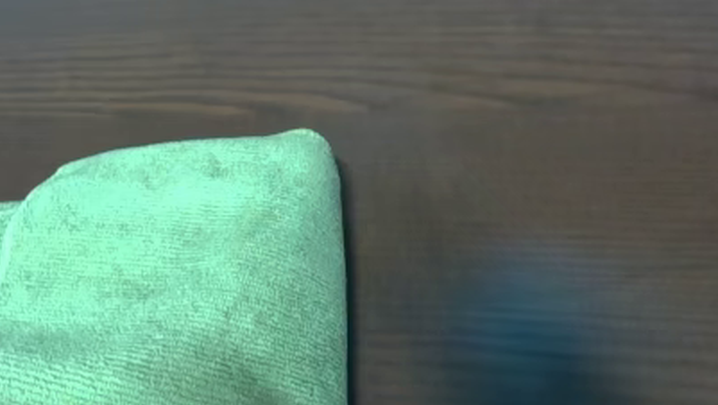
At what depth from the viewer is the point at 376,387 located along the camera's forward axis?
204mm

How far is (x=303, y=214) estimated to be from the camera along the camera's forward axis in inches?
8.30

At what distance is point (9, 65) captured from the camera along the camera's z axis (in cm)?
35.6

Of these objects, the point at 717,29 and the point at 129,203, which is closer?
the point at 129,203

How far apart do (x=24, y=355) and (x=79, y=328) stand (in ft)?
0.059

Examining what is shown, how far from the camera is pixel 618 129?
0.908 ft

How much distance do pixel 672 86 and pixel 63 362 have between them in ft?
0.955

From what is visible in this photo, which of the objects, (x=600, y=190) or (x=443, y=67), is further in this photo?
(x=443, y=67)

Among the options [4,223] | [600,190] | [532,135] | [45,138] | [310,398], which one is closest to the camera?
[310,398]

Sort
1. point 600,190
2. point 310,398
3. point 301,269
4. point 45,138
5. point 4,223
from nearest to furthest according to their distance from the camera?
1. point 310,398
2. point 301,269
3. point 4,223
4. point 600,190
5. point 45,138

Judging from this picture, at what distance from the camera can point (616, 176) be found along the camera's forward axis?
258 mm

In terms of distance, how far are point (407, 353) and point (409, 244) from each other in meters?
0.050

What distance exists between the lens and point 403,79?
1.026 feet

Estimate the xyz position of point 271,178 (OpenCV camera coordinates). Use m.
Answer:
(-0.033, -0.009, 0.219)

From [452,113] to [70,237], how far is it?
0.182 metres

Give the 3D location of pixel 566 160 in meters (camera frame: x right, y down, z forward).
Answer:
(0.093, -0.019, 0.267)

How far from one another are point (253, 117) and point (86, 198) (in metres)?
0.105

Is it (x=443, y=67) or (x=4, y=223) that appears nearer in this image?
(x=4, y=223)

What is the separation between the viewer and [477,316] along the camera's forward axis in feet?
0.721

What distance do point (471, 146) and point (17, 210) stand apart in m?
0.197

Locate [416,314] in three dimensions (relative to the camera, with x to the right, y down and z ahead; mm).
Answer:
(22, 43, 222)

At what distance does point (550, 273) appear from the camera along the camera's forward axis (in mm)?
229

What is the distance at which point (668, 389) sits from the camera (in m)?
0.195
